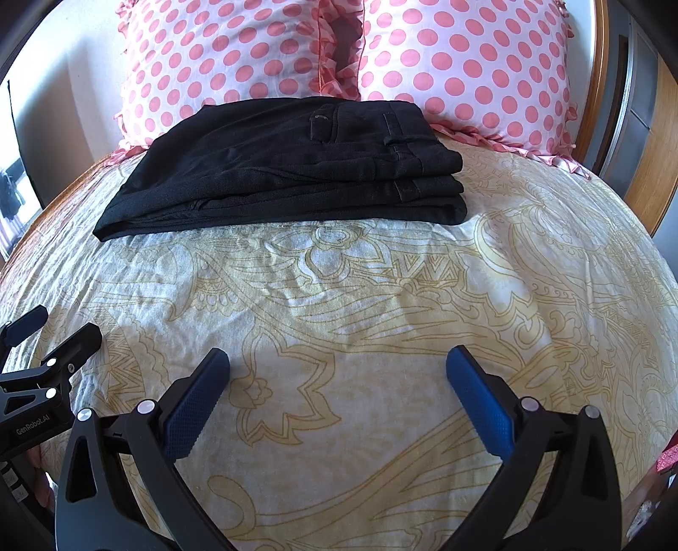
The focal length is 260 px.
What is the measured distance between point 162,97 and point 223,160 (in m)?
0.30

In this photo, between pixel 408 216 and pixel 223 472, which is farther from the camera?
pixel 408 216

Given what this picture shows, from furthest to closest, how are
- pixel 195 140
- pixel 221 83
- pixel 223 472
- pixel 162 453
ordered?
pixel 221 83, pixel 195 140, pixel 223 472, pixel 162 453

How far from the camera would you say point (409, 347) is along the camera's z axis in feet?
0.38

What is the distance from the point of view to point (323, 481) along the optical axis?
3.00 inches

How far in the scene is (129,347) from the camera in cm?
10.7

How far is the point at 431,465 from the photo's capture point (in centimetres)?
7.8

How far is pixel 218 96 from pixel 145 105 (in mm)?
158

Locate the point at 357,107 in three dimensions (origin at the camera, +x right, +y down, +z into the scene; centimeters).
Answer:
(2.0, -19.1, 25.3)

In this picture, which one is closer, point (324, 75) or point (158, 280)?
point (158, 280)

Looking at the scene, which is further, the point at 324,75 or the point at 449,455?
the point at 324,75

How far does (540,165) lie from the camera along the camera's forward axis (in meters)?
0.28

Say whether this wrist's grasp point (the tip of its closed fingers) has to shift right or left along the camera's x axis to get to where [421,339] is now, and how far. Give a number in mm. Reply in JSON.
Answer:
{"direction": "right", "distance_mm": 38}

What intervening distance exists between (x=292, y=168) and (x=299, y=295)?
0.09 m

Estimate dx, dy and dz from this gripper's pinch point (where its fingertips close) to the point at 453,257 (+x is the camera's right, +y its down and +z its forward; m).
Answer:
(0.070, -0.048, 0.024)

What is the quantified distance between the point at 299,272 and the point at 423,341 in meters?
0.08

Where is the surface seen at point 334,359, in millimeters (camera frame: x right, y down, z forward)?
(-2, 37, 112)

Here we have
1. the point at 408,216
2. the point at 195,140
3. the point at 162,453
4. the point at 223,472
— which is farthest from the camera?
the point at 195,140

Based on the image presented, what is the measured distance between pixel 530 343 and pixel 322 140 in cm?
21.0

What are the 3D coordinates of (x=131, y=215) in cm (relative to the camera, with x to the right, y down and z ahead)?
(-17.2, -5.0, 16.1)

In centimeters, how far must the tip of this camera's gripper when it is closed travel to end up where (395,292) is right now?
4.0

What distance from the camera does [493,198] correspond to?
202 millimetres

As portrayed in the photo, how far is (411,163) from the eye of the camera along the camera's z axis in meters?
0.16

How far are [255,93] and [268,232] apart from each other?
28.3 cm

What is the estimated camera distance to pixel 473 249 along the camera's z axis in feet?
0.52

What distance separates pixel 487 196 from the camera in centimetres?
20.2

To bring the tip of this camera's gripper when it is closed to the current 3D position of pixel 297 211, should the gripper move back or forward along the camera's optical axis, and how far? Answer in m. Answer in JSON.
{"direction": "forward", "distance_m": 0.039}
